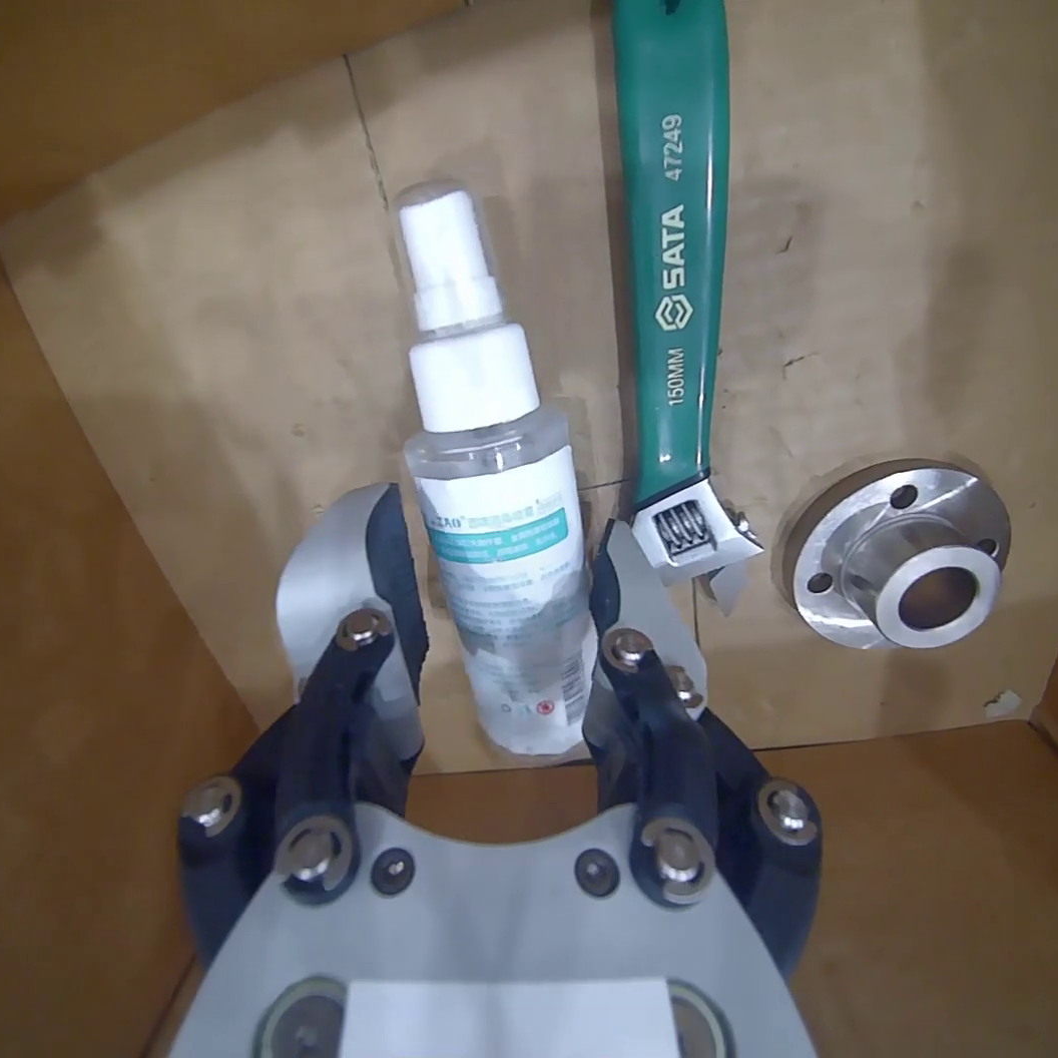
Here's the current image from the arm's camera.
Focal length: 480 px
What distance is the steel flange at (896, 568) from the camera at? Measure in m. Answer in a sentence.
In camera coordinates, the steel flange at (896, 568) has a depth of 0.109 meters.
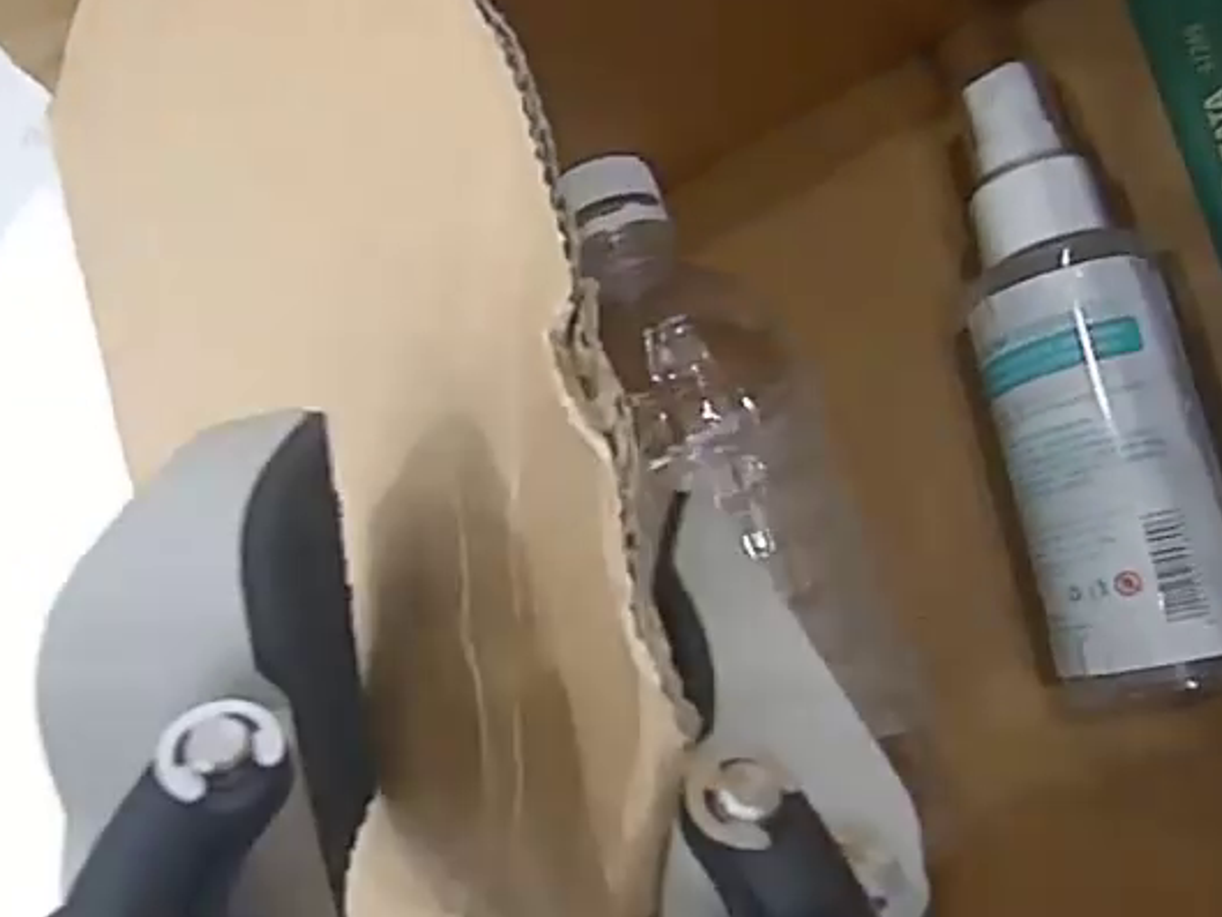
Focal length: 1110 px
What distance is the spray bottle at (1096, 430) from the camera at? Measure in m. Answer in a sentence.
In camera coordinates, the spray bottle at (1096, 430) has a depth of 0.219 meters.
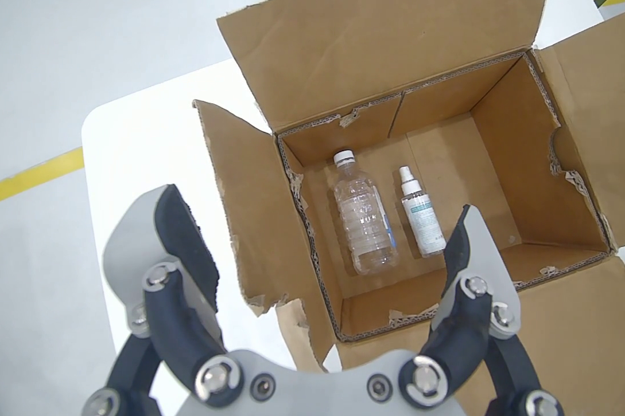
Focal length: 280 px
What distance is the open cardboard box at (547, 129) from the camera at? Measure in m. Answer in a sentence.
In camera coordinates, the open cardboard box at (547, 129) has a depth of 0.295 meters.
